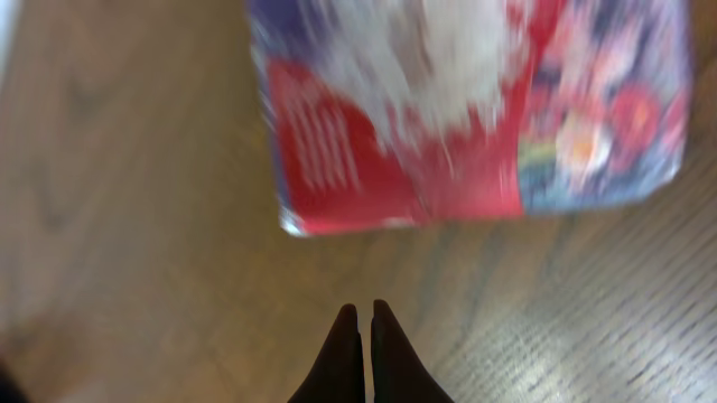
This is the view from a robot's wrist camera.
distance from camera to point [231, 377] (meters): 0.227
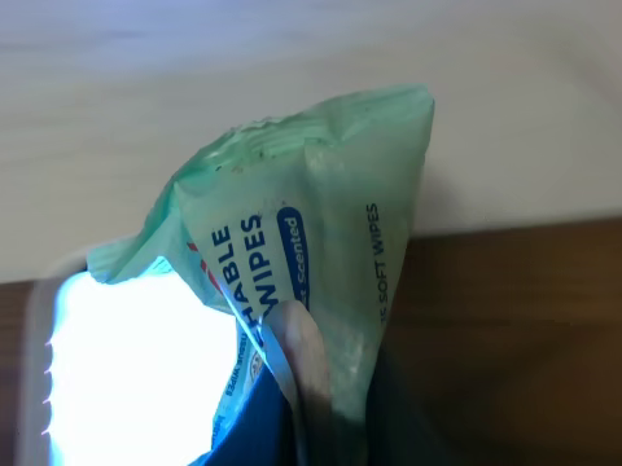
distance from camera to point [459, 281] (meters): 0.227
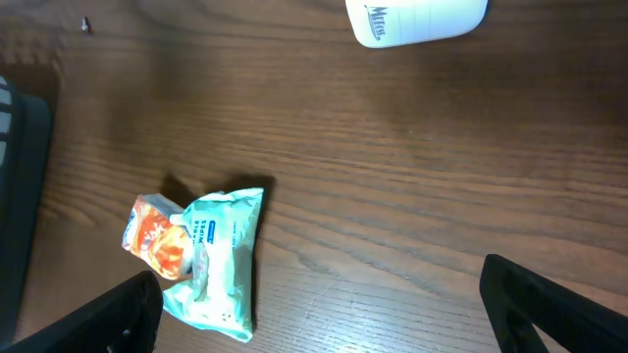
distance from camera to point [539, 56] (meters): 0.217
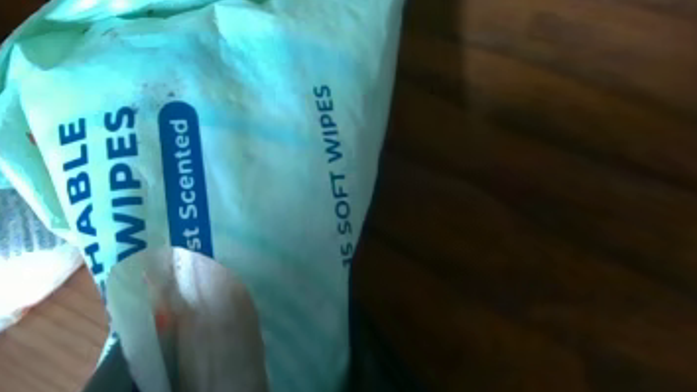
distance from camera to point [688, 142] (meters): 0.100
